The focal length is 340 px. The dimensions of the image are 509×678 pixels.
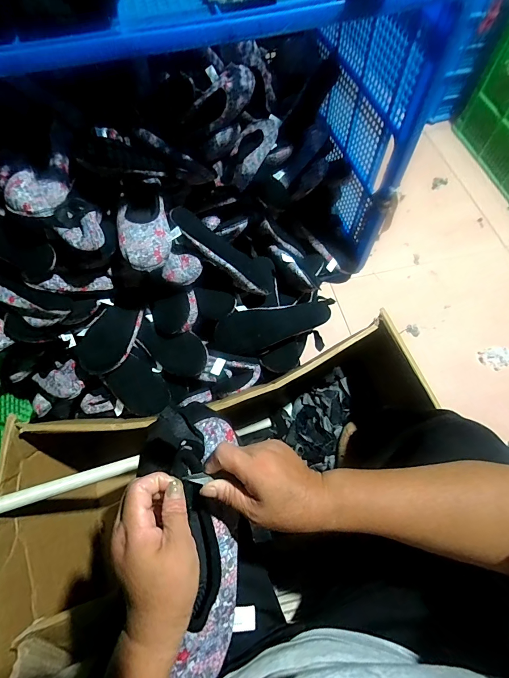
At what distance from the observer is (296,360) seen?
0.77 meters

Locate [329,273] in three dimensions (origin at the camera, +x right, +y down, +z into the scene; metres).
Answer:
(0.216, -0.190, 0.981)

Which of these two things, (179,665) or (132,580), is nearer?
(132,580)

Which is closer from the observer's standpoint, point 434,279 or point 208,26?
point 208,26

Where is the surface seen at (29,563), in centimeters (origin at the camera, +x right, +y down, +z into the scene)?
(-37.8, 37.7, 56.9)

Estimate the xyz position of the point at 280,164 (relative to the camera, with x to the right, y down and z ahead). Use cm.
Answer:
(7.0, -47.4, 92.4)

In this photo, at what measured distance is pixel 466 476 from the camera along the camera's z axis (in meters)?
0.33

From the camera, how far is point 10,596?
1.703 feet

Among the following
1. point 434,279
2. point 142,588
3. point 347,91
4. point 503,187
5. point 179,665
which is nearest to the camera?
point 142,588

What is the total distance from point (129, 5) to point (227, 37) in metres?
0.21

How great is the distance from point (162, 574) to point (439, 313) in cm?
99.0

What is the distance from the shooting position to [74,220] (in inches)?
23.54

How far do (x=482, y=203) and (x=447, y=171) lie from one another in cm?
19.3

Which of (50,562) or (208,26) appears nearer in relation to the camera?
(208,26)

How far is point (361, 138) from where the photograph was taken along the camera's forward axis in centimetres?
86.7

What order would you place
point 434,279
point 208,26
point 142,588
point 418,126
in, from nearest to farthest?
1. point 142,588
2. point 208,26
3. point 418,126
4. point 434,279

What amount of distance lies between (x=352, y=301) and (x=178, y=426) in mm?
820

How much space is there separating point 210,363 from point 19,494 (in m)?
0.39

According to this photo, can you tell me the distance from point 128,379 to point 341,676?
1.913 ft

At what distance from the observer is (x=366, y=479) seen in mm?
337

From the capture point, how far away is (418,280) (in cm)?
103.3

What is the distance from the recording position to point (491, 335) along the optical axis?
3.146 ft

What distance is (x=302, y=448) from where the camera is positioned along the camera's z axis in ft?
2.63
